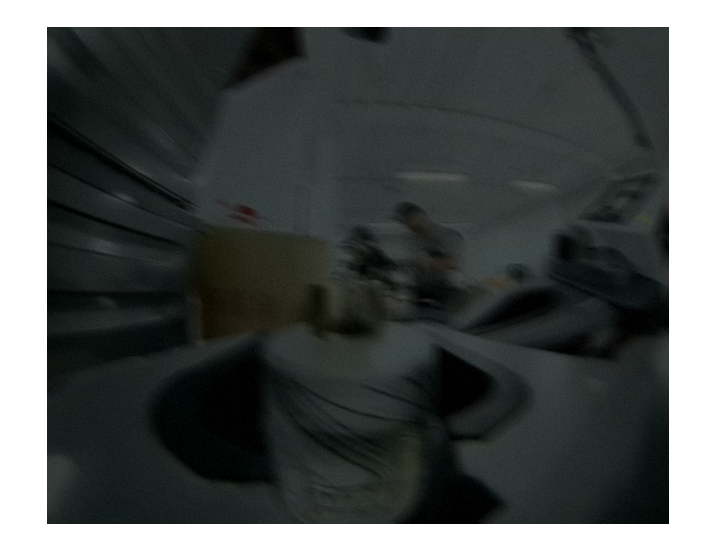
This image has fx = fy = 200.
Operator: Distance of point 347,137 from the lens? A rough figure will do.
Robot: Approx. 227 cm
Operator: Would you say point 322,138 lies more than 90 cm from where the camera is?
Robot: Yes
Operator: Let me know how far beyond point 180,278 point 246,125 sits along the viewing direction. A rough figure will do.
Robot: Approx. 74 cm
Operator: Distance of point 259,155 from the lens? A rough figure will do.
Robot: Approx. 106 cm
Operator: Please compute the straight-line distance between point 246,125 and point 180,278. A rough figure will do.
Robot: Approx. 136 cm
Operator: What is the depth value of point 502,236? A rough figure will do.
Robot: Approx. 470 cm
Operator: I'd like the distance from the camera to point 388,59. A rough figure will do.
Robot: Approx. 115 cm
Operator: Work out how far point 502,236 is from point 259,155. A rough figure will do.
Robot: Approx. 574 cm
